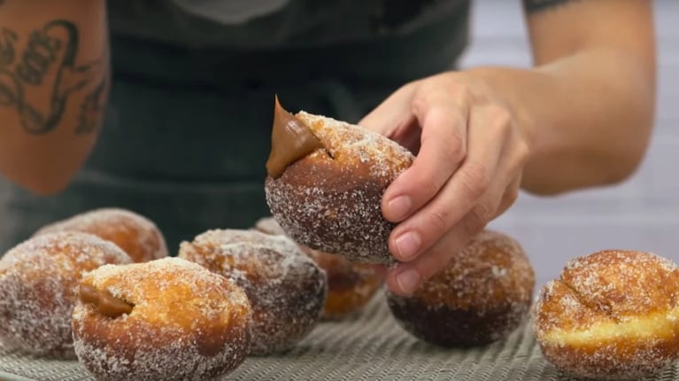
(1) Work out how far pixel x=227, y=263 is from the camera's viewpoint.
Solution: Roughly 795 mm.
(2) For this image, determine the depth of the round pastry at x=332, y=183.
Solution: Roughly 718 mm.
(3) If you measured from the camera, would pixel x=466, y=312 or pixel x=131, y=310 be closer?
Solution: Pixel x=131, y=310.
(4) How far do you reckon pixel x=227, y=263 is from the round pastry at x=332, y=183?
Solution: Roughly 107 mm.
